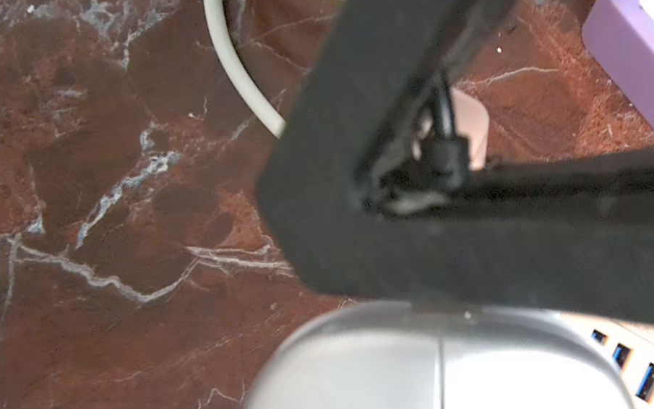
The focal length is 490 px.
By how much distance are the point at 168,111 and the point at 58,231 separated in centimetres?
6.6

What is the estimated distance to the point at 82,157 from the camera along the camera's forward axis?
0.794 feet

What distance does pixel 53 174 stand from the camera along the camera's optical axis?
0.798 ft

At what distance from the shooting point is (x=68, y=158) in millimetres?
243

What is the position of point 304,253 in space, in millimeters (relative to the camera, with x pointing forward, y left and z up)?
(63, 2, -6)

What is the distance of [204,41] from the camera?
24.1 cm

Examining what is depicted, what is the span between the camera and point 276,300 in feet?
0.685

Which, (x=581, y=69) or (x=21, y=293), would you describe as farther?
(x=21, y=293)

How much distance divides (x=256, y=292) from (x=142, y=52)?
110 millimetres

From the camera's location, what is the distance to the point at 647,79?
0.173 m

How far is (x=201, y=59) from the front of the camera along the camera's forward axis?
0.785 feet

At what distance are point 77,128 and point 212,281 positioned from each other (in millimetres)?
86

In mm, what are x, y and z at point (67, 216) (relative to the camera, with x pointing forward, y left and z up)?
(238, 105, -7)

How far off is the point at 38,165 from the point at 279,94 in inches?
4.16

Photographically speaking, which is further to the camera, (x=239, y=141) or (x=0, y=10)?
(x=0, y=10)

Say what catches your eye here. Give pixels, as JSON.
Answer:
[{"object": "black cable", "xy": [446, 131]}]

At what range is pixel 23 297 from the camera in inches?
9.22

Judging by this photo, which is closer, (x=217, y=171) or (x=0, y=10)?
(x=217, y=171)
